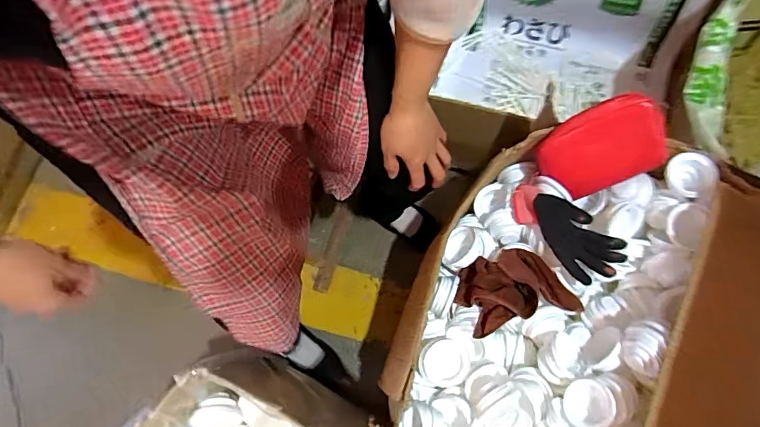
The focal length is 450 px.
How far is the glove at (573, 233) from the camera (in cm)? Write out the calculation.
Edges: (537, 194), (624, 262)
Real size: about 17.3 cm
Size in pixels = sqrt((624 - 537)^2 + (262 - 194)^2) = 110 px
Depth = focal length * real size / size in pixels = 450 * 17.3 / 110 = 70.8 cm
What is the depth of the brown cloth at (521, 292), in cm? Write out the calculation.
Edges: (455, 303), (557, 275)
Real size: about 16.3 cm
Size in pixels = sqrt((557 - 455)^2 + (303 - 275)^2) = 106 px
Depth = focal length * real size / size in pixels = 450 * 16.3 / 106 = 69.2 cm
